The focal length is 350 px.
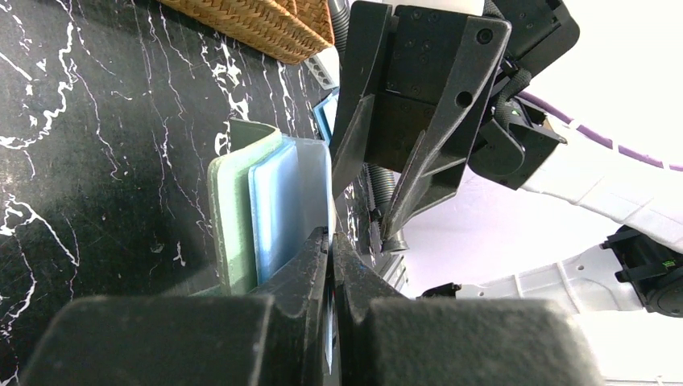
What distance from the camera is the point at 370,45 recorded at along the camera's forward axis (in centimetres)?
19.1

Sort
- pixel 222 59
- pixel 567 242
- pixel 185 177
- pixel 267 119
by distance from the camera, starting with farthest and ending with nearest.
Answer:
pixel 567 242 → pixel 267 119 → pixel 222 59 → pixel 185 177

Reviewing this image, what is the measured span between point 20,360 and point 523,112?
1.151 ft

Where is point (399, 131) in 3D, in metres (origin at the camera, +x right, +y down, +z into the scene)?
(0.041, -0.042, 0.225)

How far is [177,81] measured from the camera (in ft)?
0.806

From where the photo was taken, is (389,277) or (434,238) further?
(434,238)

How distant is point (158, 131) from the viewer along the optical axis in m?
0.223

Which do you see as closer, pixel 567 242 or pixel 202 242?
pixel 202 242

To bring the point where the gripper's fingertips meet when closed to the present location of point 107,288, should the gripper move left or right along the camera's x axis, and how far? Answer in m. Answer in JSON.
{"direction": "left", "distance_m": 0.114}

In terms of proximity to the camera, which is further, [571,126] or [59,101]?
[571,126]

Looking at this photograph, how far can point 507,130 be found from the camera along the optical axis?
0.871ft

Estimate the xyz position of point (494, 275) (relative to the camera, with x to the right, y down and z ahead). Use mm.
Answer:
(351, 174, 761)

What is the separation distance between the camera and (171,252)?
0.218 meters

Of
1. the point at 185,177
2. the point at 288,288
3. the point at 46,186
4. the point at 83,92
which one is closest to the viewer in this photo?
the point at 288,288

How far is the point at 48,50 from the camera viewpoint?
6.65 inches

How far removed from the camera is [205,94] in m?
0.272

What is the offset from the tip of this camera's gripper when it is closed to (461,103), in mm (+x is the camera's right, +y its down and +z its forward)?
(67, -66, 29)

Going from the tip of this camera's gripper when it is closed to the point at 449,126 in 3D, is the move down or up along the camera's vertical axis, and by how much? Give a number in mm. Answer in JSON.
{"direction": "up", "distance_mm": 53}

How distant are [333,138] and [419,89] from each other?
6.4 centimetres

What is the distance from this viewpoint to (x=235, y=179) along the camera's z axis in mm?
101

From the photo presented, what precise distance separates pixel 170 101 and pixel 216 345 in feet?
0.798

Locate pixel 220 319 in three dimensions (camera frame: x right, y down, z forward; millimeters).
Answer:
(-11, 12, 33)

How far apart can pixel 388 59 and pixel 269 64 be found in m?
0.213

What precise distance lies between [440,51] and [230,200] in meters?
0.153

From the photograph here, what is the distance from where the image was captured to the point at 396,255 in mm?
787

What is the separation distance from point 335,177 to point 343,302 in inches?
4.44

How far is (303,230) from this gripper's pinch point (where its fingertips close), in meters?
0.022
